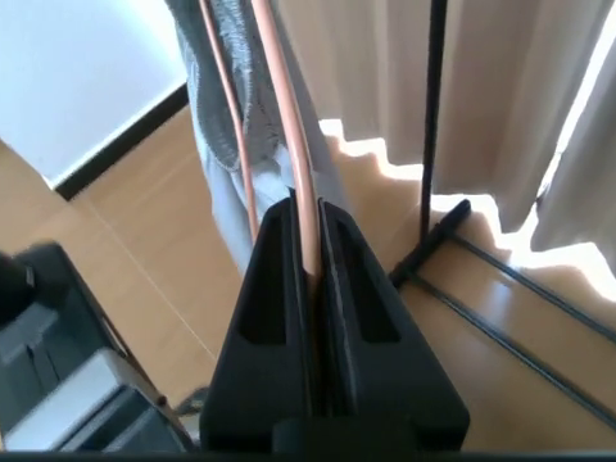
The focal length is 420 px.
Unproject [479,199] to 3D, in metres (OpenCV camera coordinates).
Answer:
(0.430, -0.079, 1.084)

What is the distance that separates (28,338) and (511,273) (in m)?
0.933

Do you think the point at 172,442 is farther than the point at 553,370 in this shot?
No

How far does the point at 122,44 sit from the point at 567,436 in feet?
5.607

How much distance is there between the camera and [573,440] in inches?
31.53

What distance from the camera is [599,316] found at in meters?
0.884

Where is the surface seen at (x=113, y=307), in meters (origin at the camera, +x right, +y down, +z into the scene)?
(-0.626, 0.246, 1.289)

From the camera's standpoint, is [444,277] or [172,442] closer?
[172,442]

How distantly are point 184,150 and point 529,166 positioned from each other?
114.7cm

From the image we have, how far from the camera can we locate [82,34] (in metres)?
1.352

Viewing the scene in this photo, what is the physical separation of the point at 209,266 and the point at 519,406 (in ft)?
2.853

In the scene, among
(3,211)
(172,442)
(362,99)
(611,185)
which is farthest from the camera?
(3,211)

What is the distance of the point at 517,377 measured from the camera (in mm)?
880

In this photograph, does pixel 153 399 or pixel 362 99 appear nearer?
pixel 153 399

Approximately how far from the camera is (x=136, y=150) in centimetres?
162.7

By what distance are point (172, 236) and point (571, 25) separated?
3.819 feet

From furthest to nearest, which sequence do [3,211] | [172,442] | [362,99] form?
[3,211], [362,99], [172,442]

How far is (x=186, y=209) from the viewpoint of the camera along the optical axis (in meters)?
1.410

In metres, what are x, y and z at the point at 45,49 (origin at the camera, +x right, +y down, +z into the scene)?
(-0.865, -0.600, 1.296)

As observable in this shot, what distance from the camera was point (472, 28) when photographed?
2.431ft

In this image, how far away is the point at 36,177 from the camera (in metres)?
1.718

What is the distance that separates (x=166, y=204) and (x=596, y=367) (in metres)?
1.276

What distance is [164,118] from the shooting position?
169.1 cm
